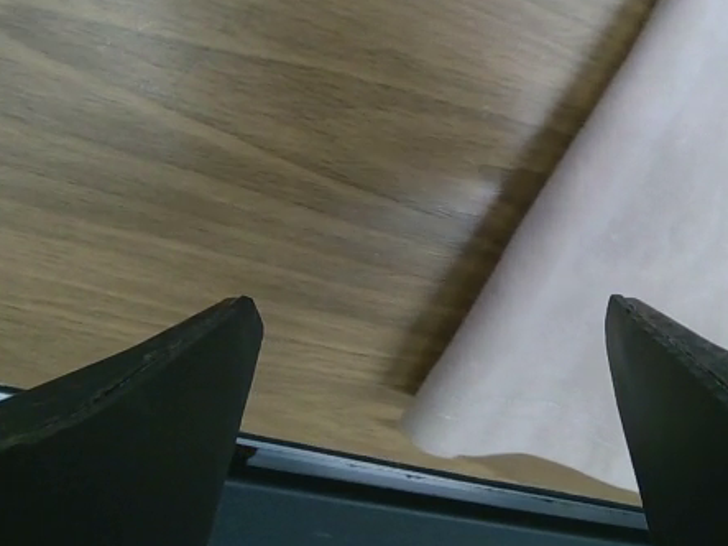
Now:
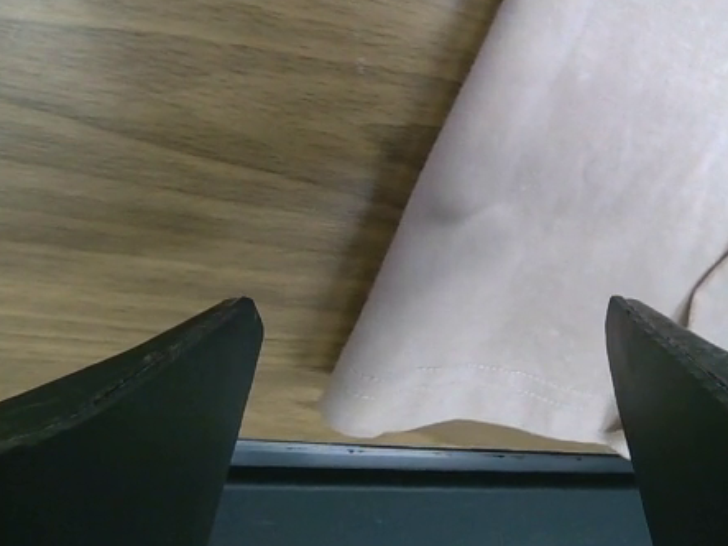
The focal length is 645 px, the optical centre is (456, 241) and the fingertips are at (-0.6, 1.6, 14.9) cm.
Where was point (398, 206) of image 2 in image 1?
[497, 242]
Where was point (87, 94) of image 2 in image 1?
[249, 115]
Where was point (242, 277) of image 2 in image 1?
[348, 292]
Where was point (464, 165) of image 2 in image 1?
[565, 210]
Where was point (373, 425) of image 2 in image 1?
[451, 446]
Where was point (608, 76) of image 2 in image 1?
[705, 142]
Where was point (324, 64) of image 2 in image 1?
[454, 108]
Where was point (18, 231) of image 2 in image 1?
[167, 228]
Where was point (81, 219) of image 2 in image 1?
[220, 224]
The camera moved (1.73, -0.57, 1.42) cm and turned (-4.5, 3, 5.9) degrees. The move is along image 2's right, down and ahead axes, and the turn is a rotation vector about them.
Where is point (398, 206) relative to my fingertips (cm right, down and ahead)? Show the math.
Match in image 1: (497, 242)
Lens distortion: small
With the camera's turn undone = (497, 242) rotated by (4.5, -3, -5.9) degrees = (461, 189)
Shift in x = 461 - 398 = 63 px
Pixels from centre = 461 - 456 = 5 px
Depth = (focal length · move right - pixels from centre · move ahead) / shift = (645 · 1.73 - 5 · 1.42) / 63 = (1115.85 - 7.1) / 63 = 1108.75 / 63 = 17.6 cm
Right of the camera = (x - centre x) · depth / focal length = (398 - 456) · 17.6 / 645 = -1.6 cm
Down from the camera = (y - centre y) · depth / focal length = (206 - 241) · 17.6 / 645 = -1.0 cm
From the fingertips = (right, down, depth) - fingertips = (-1.6, -1.0, 17.6) - (-0.6, 1.6, 14.9) = (-1.0, -2.6, 2.7) cm
Would closing now pinch that exact spot? no
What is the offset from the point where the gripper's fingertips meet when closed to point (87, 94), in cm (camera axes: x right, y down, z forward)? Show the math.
Match in image 1: (249, 115)
Lens distortion: small
With the camera's turn undone = (249, 115) rotated by (4.5, -3, -5.9) degrees = (192, 83)
Shift in x = 192 - 87 = 105 px
Pixels from centre = 192 - 456 = -264 px
Depth = (focal length · move right - pixels from centre · move ahead) / shift = (645 · 1.73 - (-264) · 1.42) / 105 = (1115.85 - (-374.88)) / 105 = 1490.73 / 105 = 14.2 cm
Right of the camera = (x - centre x) · depth / focal length = (87 - 456) · 14.2 / 645 = -8.1 cm
Down from the camera = (y - centre y) · depth / focal length = (94 - 241) · 14.2 / 645 = -3.2 cm
From the fingertips = (right, down, depth) - fingertips = (-8.1, -3.2, 14.2) - (-0.6, 1.6, 14.9) = (-7.5, -4.8, -0.7) cm
Would closing now pinch that exact spot? no
